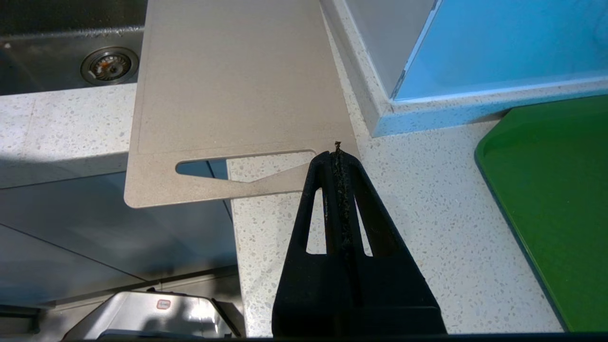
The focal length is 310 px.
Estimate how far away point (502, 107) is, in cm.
34.1
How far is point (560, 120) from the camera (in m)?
0.345
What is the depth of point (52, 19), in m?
0.661
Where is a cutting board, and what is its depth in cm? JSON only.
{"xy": [239, 98], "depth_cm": 34.6}
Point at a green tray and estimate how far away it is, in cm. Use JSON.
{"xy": [541, 153], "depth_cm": 34.9}
